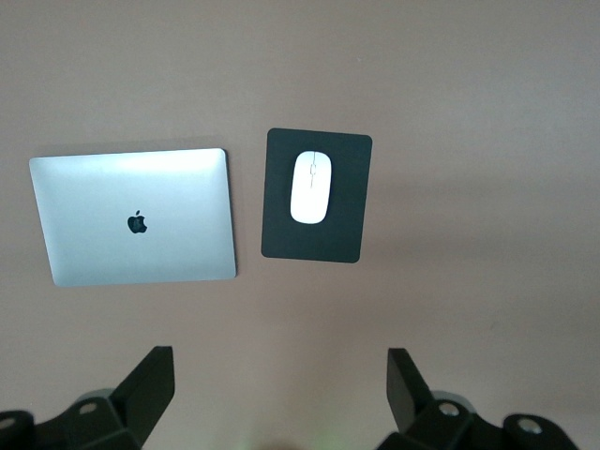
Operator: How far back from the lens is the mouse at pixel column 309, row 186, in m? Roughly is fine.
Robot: Somewhere near 0.56 metres.
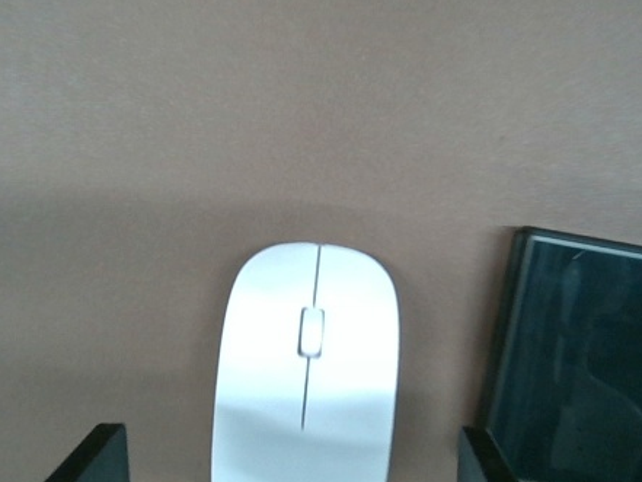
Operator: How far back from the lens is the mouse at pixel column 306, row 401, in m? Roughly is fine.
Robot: Somewhere near 0.18 metres.
